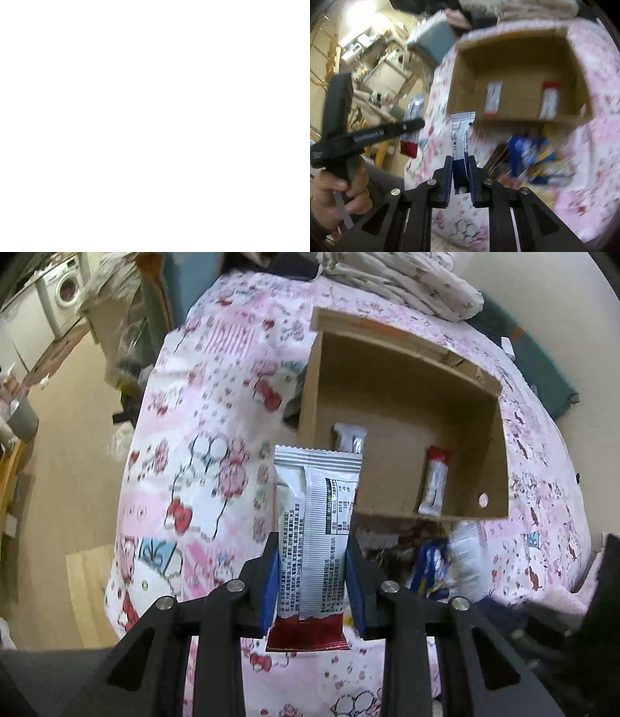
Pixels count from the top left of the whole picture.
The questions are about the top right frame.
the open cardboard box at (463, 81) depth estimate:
28.7 centimeters
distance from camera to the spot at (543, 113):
20.9 centimeters
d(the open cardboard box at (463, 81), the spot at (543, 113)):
20.7 centimeters
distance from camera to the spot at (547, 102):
20.3 centimeters
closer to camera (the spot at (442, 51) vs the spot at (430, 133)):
the spot at (430, 133)
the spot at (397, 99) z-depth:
225.5 centimeters
